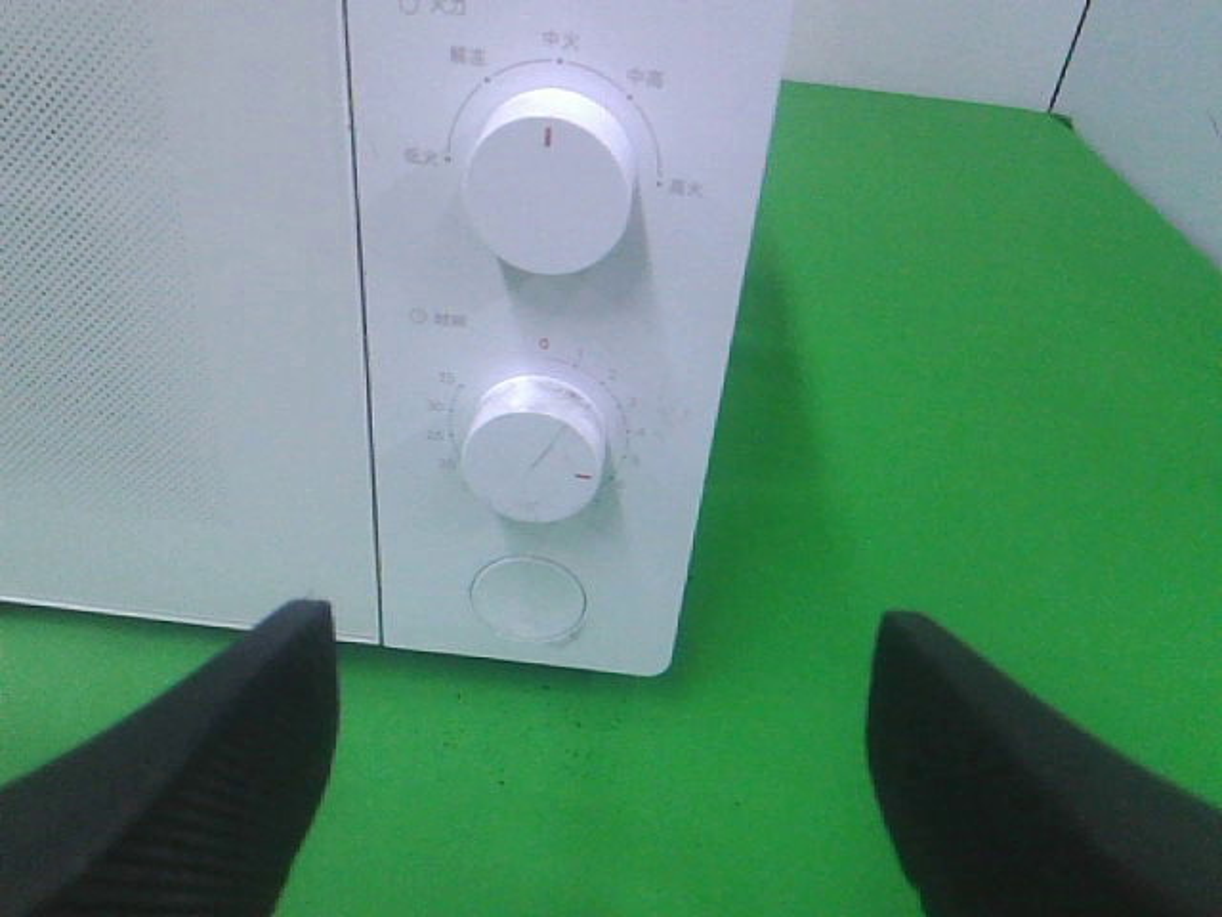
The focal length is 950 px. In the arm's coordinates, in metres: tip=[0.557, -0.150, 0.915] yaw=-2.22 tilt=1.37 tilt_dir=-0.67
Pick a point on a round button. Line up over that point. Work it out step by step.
Round button: pixel (529, 598)
Going straight down, the gripper lands: below the image
Gap right in the image ≈ -0.010 m
Gap up in the image ≈ 0.132 m
Image right, in the arm's axes = (cos(yaw), sin(yaw)) = (cos(-2.22), sin(-2.22)) = (-0.605, -0.797)
Image up, in the arm's axes = (-sin(yaw), cos(yaw)) = (0.797, -0.605)
Move = gap right × image right + gap up × image up = -0.010 × (-0.605, -0.797) + 0.132 × (0.797, -0.605) = (0.111, -0.072) m
New position = tip + move = (0.557, -0.150) + (0.111, -0.072) = (0.668, -0.222) m
Distance to move = √(0.111² + (-0.072)²) = 0.132 m
Already lined up (within 0.02 m)? 0.132 ≥ 0.02, so no
